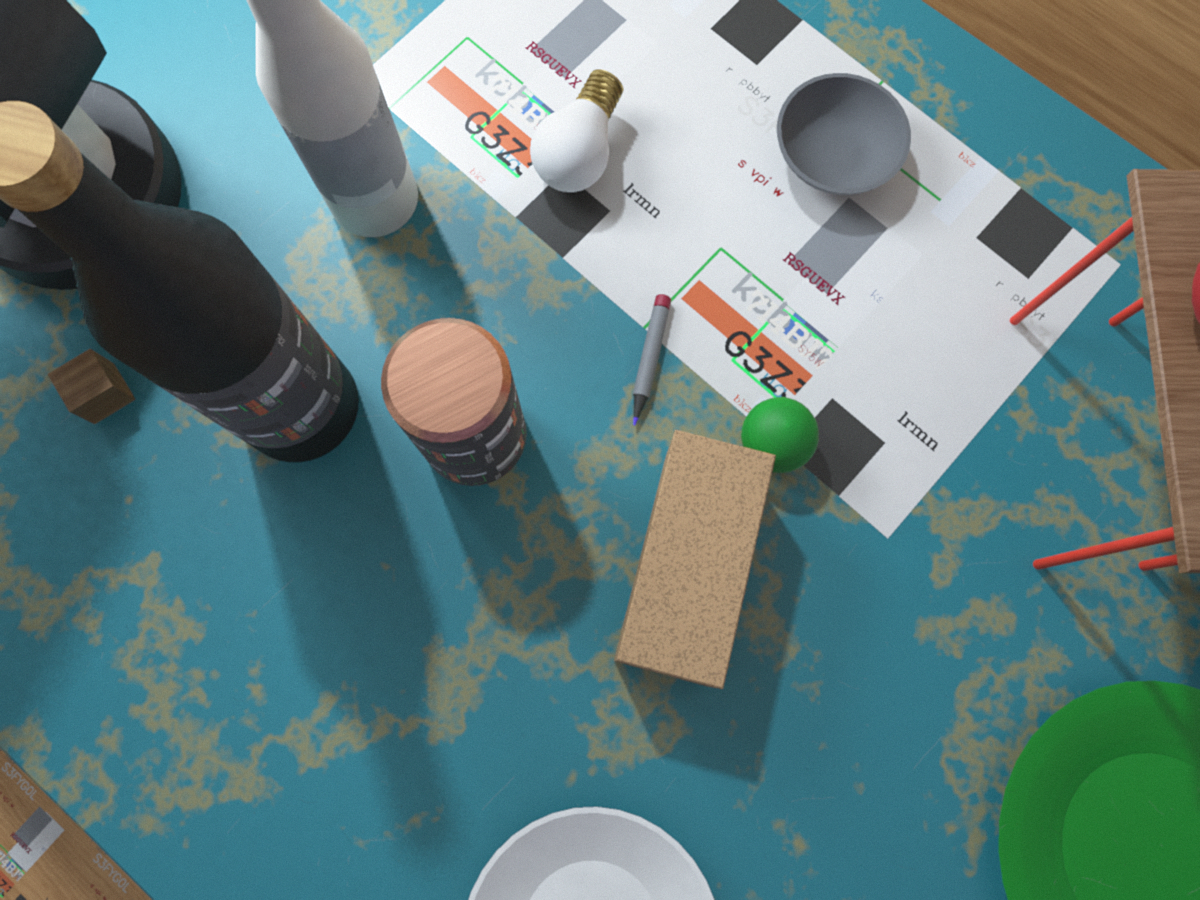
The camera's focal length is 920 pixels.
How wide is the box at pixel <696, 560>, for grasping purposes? 5.9 centimeters.
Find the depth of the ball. 53.7 centimeters.
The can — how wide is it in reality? 6.3 centimeters.
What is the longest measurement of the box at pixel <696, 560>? 13.0 centimeters.
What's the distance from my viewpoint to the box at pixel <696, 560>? 49.9 centimeters.
